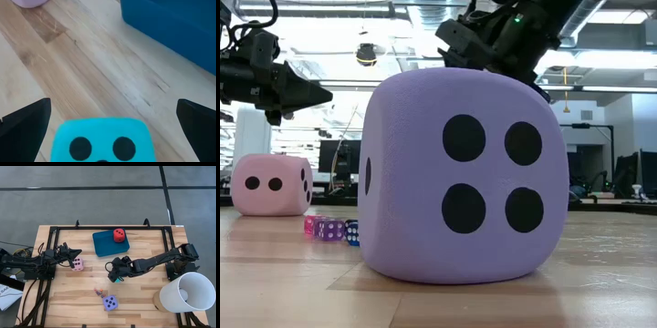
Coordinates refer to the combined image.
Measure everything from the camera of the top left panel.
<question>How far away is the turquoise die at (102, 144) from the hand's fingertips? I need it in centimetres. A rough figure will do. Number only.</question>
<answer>4</answer>
